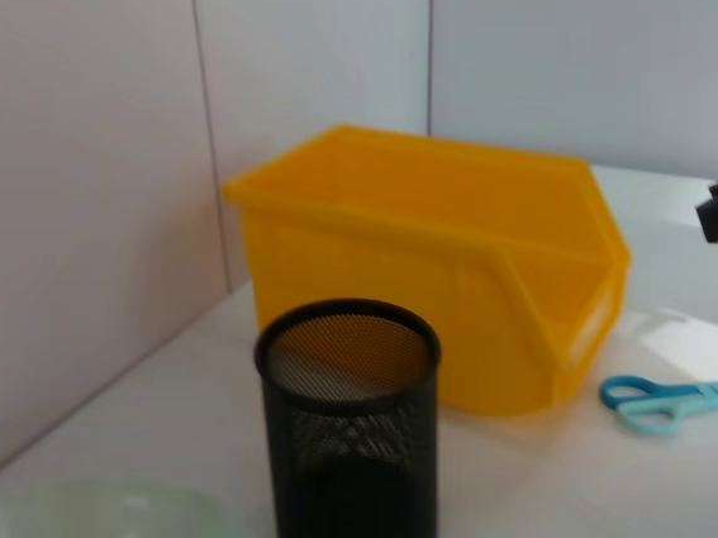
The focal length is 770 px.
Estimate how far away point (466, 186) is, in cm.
52.7
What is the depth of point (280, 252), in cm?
48.3
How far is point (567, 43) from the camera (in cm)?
80.3
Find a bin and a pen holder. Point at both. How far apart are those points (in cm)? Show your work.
Bin: at (438, 284), depth ≈ 42.0 cm
Pen holder: at (348, 436), depth ≈ 31.9 cm
Offset across the image ≈ 7.9 cm
Depth offset = 42.0 - 31.9 = 10.1 cm
Distance = √(offset across the image² + depth offset²) = √(7.9² + 10.1²) = 12.8 cm
